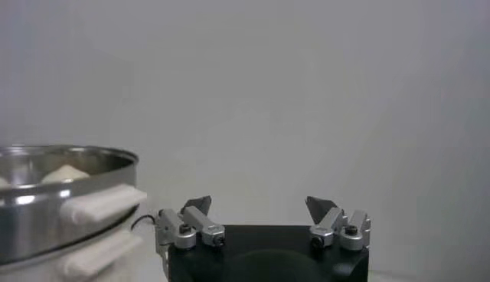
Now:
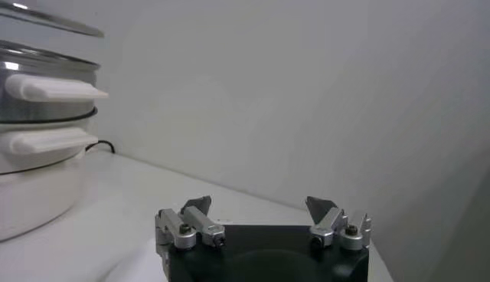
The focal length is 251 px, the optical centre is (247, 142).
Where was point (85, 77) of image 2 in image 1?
[127, 178]
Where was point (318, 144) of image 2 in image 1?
[365, 198]
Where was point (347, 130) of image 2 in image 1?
[396, 180]
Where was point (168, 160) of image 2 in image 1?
hidden
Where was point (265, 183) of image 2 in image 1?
hidden
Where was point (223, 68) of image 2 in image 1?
[253, 131]
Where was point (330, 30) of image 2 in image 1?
[357, 80]
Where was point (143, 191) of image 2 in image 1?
hidden
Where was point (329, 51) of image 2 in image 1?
[360, 101]
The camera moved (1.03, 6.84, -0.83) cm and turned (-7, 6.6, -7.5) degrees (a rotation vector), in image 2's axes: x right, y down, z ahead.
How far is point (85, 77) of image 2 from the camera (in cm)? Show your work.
Match in image 1: (127, 178)
Lens distortion: small
Without the rotation = (127, 178) rotated by (7, -6.6, 7.5) degrees = (88, 130)
Shift in y = 130 - 77 = 53 px
Pixels from centre = 130 - 142 = -12 px
Depth = (focal length * move down - pixels from centre * move ahead) / shift = (251 * 6.84 - (-12) * (-0.83)) / 53 = (1716.84 - 9.96) / 53 = 1706.88 / 53 = 32.2 cm
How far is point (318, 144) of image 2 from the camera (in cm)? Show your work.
Match in image 1: (365, 198)
Lens distortion: small
Without the rotation = (365, 198) rotated by (7, -6.6, 7.5) degrees = (324, 177)
Shift in y = 177 - 144 = 33 px
Pixels from centre = 177 - 142 = 35 px
Depth = (focal length * move down - pixels from centre * move ahead) / shift = (251 * 6.84 - 35 * (-0.83)) / 33 = (1716.84 - (-29.05)) / 33 = 1745.89 / 33 = 52.9 cm
